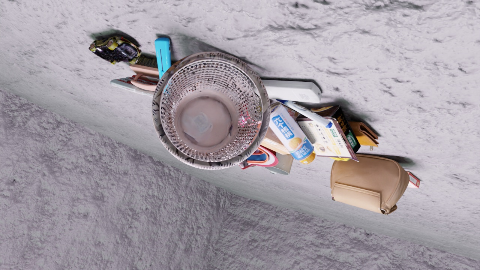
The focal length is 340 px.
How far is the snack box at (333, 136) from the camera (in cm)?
75.3
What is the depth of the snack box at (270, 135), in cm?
84.8
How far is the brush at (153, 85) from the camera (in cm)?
81.7
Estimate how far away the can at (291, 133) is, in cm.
77.0
